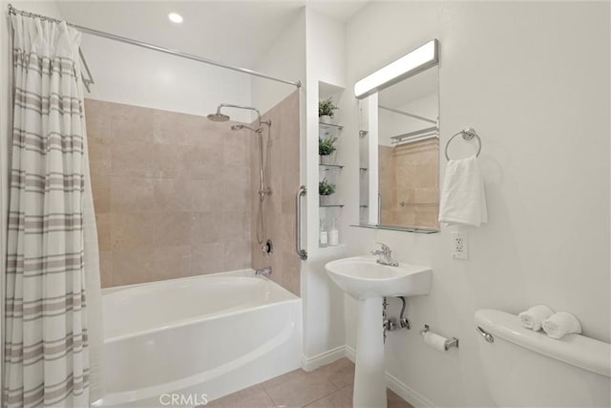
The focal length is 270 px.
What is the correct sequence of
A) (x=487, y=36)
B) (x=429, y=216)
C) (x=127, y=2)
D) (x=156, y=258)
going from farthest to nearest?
(x=156, y=258) → (x=127, y=2) → (x=429, y=216) → (x=487, y=36)

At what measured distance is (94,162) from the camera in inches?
87.8

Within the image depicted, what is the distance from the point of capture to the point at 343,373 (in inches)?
77.2

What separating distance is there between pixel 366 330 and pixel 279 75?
215 centimetres

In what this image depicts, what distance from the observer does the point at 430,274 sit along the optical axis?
5.02ft

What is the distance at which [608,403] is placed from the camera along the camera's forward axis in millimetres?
801

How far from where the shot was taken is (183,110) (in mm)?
2596

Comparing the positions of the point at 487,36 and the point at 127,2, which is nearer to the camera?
the point at 487,36

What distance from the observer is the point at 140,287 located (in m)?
2.34

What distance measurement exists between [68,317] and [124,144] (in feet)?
5.32

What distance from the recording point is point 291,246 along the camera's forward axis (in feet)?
7.20

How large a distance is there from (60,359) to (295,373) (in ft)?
4.57

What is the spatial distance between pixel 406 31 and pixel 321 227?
1469mm

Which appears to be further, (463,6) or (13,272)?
(463,6)

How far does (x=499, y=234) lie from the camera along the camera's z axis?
124cm

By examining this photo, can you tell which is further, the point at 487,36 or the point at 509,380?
the point at 487,36

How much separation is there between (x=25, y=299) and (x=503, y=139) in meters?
2.19

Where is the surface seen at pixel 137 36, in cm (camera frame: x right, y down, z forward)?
(-146, -146, 232)

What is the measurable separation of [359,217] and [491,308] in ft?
3.24

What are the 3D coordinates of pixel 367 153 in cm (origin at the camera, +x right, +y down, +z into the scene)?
(46, -38, 200)

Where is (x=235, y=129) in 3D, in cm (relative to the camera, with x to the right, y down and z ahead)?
(-75, -79, 283)

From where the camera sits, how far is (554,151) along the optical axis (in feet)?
3.50

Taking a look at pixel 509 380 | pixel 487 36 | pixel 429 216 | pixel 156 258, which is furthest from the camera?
pixel 156 258
